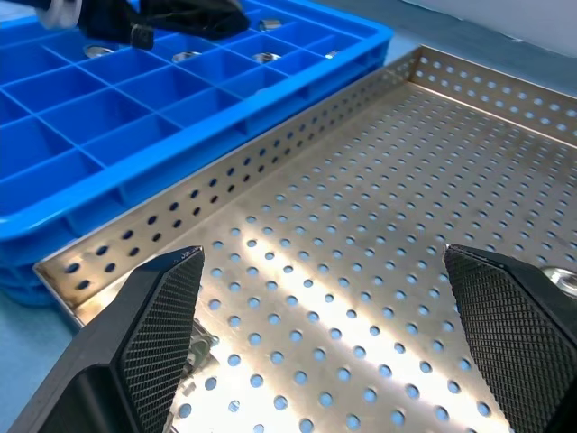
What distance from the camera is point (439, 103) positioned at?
15.14 inches

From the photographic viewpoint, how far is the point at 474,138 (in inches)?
13.47

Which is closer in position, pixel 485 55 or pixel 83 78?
pixel 83 78

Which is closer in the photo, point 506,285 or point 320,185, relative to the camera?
point 506,285

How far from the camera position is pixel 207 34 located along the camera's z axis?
0.897 ft

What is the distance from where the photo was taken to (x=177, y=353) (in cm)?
8.1

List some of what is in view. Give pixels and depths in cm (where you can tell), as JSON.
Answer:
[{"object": "blue tray", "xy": [82, 135]}, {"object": "steel tray", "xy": [361, 299], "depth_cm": 21.2}]

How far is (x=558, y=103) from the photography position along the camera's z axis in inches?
13.21

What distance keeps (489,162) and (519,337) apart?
0.955 feet

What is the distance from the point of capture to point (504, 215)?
0.272 metres

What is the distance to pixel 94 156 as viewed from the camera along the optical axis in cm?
22.9

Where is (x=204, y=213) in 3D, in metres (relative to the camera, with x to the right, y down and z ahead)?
(-0.052, -0.001, 0.240)

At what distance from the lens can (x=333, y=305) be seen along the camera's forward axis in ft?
0.680

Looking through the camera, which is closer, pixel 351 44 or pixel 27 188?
pixel 27 188

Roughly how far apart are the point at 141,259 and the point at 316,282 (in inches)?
4.18

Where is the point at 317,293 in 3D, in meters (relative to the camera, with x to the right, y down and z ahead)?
(0.021, 0.047, 0.212)

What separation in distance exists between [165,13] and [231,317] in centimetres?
20.8

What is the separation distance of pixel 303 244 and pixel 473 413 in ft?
0.422
